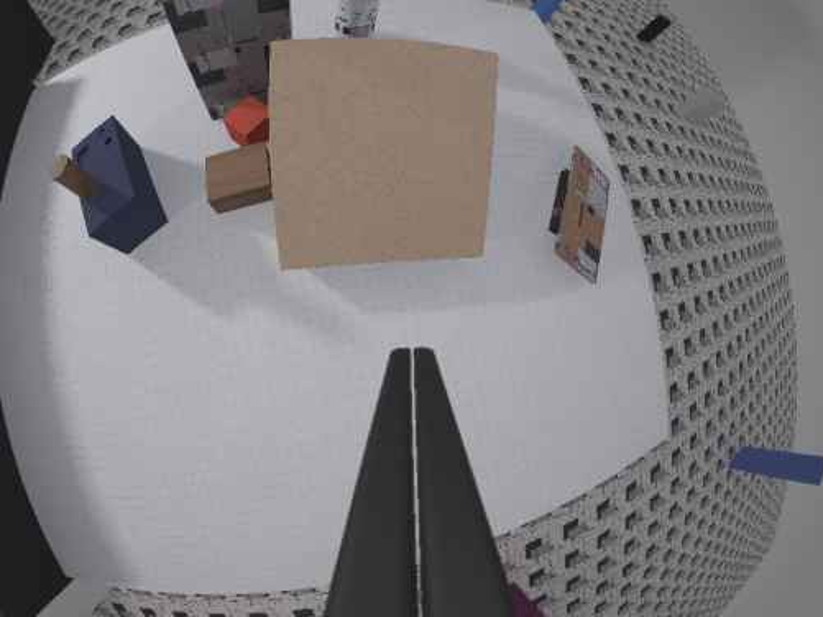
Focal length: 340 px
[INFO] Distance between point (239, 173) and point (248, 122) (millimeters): 54
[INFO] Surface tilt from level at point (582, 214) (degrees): 16
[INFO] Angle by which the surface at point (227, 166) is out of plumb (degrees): 90
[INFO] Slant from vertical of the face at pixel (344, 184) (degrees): 56
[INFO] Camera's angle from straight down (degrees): 13
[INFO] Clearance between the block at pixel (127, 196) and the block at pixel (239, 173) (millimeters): 56
